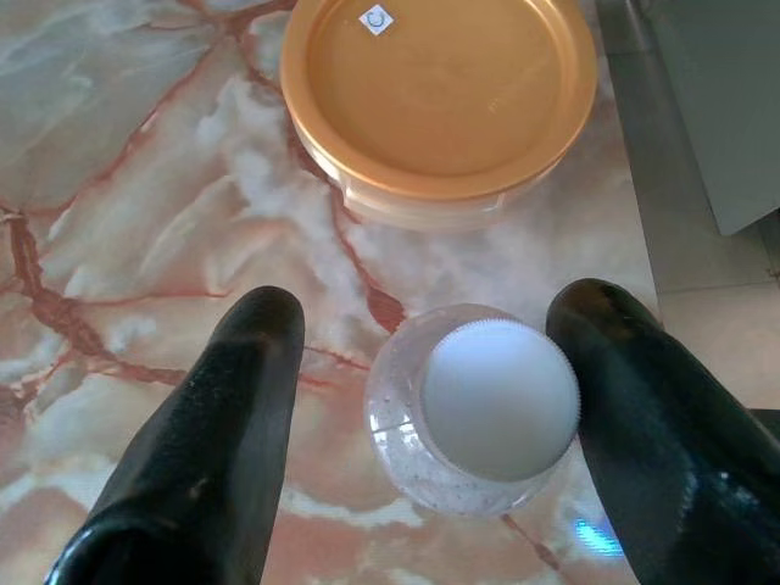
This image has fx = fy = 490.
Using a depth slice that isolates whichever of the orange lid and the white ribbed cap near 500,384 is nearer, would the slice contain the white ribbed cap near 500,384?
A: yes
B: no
A: yes

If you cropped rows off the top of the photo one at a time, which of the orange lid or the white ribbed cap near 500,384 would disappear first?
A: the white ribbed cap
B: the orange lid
B: the orange lid

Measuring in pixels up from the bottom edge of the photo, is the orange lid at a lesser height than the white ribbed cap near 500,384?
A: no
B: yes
A: no

